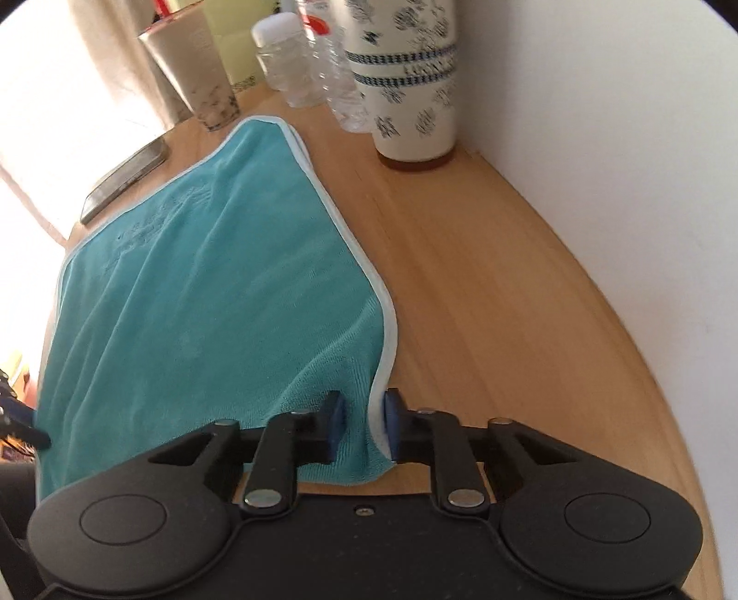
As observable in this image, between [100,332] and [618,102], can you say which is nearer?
[618,102]

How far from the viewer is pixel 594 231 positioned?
0.17 meters

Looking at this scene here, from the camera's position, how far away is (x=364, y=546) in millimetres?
46

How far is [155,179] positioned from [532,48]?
43.7 centimetres

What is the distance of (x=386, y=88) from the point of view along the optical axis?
197mm

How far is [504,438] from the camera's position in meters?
0.08

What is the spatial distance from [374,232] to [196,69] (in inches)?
12.76

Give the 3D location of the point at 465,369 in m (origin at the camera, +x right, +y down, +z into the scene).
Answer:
(0.054, 0.026, 0.175)

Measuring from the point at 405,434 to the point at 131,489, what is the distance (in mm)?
72

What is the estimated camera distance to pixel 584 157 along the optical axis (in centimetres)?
14.7

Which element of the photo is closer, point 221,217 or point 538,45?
point 538,45

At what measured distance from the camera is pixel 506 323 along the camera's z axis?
181 millimetres

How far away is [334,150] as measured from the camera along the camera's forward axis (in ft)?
0.96

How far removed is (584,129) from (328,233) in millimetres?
177

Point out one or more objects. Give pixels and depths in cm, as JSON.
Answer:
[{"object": "phone", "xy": [123, 181], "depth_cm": 37.9}]

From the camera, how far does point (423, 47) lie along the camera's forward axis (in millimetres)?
165

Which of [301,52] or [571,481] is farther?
[301,52]

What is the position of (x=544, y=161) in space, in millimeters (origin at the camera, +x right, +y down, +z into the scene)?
(116, -101, 183)
